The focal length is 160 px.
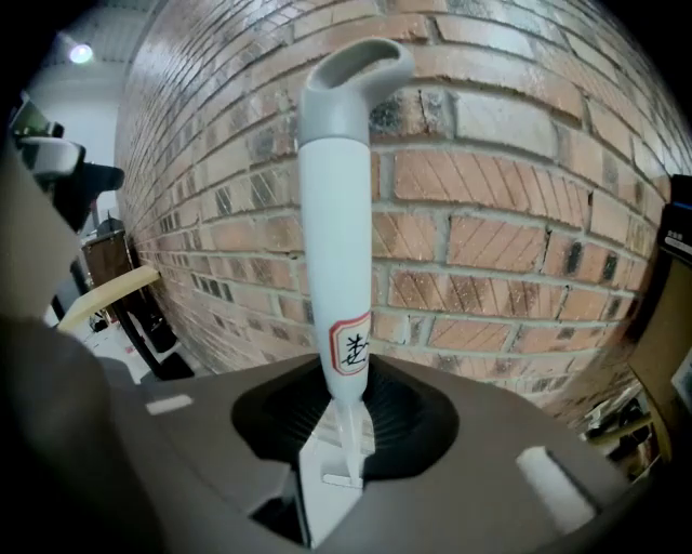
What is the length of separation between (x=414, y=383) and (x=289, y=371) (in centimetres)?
6.1

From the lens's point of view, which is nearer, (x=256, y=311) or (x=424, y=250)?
(x=424, y=250)

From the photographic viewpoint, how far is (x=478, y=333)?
17.2cm

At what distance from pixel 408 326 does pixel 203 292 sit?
511 mm

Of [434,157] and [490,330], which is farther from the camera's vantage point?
[490,330]

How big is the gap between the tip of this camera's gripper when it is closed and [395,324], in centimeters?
12.0

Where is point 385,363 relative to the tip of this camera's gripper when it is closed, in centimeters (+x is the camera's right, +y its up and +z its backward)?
(2.8, 0.1, 1.9)

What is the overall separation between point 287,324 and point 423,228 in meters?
0.262

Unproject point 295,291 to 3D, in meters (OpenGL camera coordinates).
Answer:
(-0.081, -0.026, -0.240)

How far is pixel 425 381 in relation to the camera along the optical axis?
2.53 inches

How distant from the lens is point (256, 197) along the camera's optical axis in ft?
0.651

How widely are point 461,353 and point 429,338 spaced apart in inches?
2.21

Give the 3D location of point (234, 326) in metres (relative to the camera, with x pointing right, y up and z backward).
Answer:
(-0.300, -0.135, -0.365)

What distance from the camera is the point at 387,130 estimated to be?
12.4 centimetres

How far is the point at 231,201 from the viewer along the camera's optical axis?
216mm

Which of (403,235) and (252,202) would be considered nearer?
(403,235)

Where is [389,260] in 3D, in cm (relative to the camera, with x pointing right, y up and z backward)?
(4.4, 1.5, -17.6)

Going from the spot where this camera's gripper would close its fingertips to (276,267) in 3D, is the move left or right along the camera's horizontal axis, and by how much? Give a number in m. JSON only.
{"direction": "left", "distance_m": 0.103}

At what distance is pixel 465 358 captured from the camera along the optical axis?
0.629 feet

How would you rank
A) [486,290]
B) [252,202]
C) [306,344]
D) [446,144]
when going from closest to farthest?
1. [446,144]
2. [486,290]
3. [252,202]
4. [306,344]

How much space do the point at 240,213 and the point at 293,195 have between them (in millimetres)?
109

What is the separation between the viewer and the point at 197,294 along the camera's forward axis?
1.300 ft

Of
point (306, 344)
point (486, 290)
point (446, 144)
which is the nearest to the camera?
point (446, 144)

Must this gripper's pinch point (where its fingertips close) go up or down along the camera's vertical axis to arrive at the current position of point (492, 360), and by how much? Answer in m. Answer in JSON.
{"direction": "down", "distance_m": 0.074}

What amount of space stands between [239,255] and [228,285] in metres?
0.095

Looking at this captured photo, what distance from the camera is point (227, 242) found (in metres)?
0.254

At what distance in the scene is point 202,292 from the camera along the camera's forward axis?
372 mm
